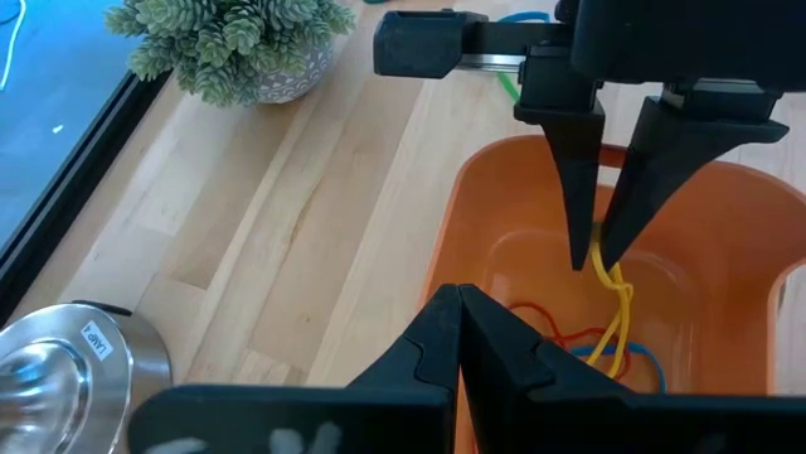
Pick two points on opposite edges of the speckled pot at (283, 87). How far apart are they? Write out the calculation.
Physical size ≈ 6.1 cm
Edges: (260, 99), (330, 59)
Size in pixels = √((330 − 260)² + (99 − 59)²) = 81 px
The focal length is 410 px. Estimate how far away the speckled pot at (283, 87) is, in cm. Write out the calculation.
Distance = focal length × physical size / size in pixels = 410 × 6.1 / 81 = 30.9 cm
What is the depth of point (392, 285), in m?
0.26
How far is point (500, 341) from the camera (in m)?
0.07
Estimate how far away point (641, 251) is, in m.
0.24
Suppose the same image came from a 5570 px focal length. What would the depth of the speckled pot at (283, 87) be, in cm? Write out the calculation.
Distance = focal length × physical size / size in pixels = 5570 × 6.1 / 81 = 419.5 cm
